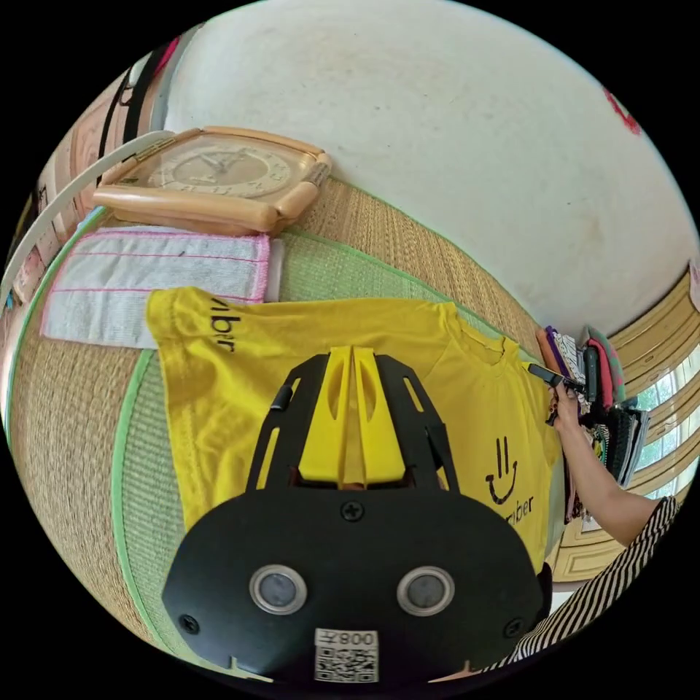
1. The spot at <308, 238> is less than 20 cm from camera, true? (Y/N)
N
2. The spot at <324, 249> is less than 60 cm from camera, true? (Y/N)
Y
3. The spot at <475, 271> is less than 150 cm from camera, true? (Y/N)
Y
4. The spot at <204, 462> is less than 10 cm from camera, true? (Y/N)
N
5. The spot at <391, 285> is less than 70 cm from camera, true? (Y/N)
Y
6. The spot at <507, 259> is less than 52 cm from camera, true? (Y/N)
N
